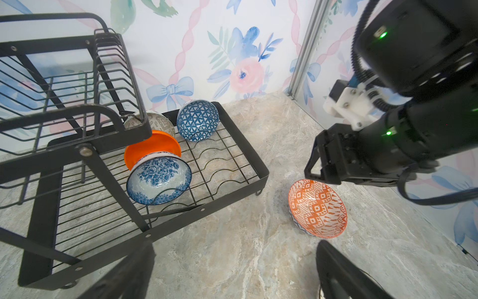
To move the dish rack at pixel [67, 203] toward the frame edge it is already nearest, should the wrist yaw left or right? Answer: Right.
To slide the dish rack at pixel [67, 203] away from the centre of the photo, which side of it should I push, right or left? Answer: Right.
